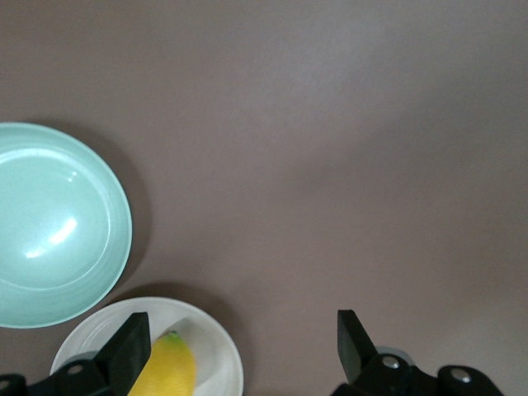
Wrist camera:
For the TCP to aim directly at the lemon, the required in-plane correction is 7.6 centimetres left and 11.0 centimetres down.
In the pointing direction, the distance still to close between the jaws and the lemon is 10.7 centimetres.
